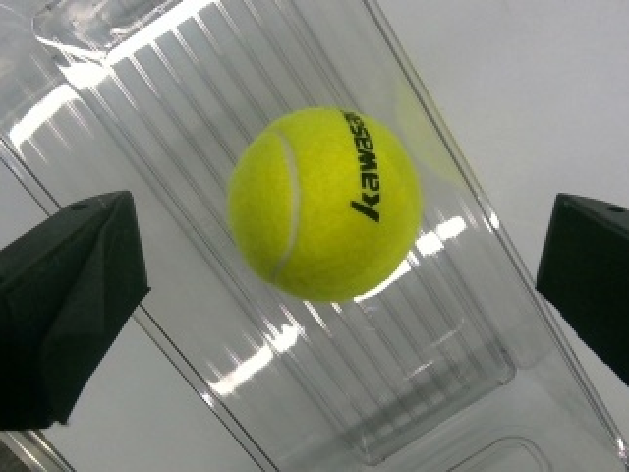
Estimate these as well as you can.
### what depth is point (458,61) at
0.180 m

### How far is the ball at (325,203) away from the tray at (453,392)?
0.143 m

### How far is the ball at (325,203) from me, looking through this camera?
0.119 m

